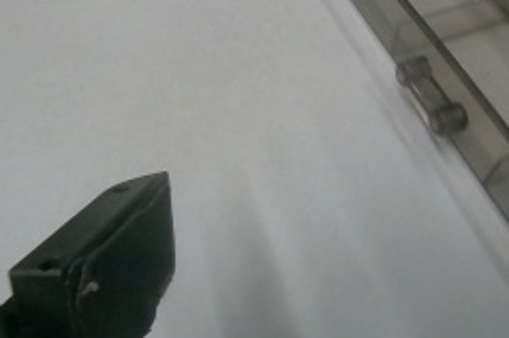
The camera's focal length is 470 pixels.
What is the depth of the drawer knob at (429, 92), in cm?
18.2
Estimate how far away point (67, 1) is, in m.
0.213
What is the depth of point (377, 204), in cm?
16.5
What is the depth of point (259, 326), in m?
0.141
